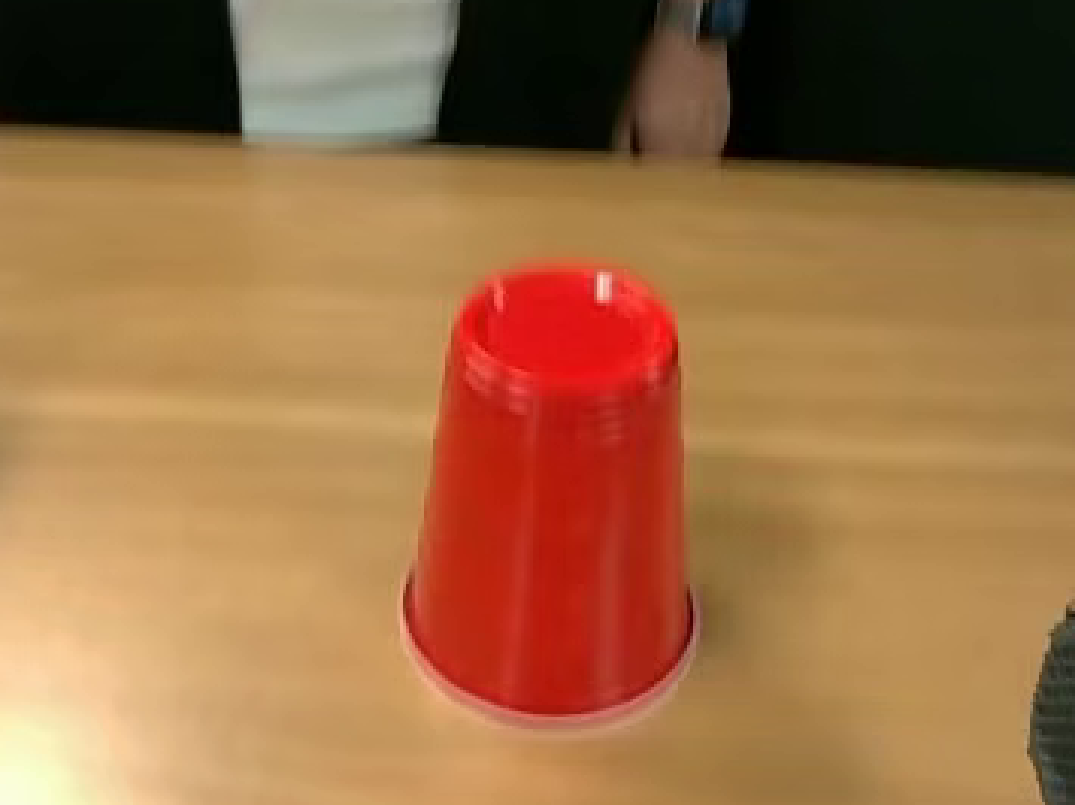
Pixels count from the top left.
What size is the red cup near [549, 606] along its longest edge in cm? 13.2 cm.
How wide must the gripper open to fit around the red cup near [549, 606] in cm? 7.3 cm.
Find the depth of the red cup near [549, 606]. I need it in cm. 32.9 cm.
